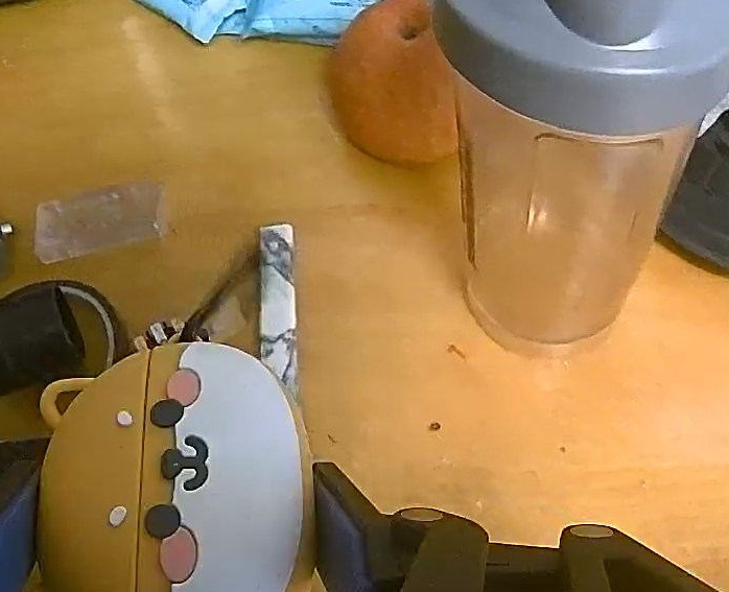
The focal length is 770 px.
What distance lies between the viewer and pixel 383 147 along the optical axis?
0.362 m

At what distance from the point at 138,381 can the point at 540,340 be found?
21.6 cm

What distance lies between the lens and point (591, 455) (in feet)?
0.993

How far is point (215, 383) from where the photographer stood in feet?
0.416

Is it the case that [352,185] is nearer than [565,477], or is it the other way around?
[565,477]

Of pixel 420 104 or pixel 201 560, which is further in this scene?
pixel 420 104

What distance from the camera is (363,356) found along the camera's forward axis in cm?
33.3

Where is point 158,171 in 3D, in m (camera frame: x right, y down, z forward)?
(-0.106, -0.065, 0.395)

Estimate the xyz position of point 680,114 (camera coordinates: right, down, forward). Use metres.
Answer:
(0.083, -0.045, 0.185)

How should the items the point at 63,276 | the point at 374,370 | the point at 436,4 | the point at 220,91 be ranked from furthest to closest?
1. the point at 220,91
2. the point at 63,276
3. the point at 374,370
4. the point at 436,4

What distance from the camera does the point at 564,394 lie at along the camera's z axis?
1.040 feet

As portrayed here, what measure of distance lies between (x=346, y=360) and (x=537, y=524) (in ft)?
0.348

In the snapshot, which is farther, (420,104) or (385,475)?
(420,104)

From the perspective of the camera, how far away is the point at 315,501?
0.125 metres

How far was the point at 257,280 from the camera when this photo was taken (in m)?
0.355

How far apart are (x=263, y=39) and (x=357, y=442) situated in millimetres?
247

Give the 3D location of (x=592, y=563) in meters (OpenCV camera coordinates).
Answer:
(0.028, 0.031, 0.087)

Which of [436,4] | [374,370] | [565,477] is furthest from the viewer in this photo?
[374,370]

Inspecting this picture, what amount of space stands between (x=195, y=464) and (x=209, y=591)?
0.066ft

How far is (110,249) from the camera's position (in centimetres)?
37.0

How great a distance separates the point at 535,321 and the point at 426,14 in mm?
146

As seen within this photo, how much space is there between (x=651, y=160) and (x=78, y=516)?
0.173m

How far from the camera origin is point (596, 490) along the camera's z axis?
29.6 cm
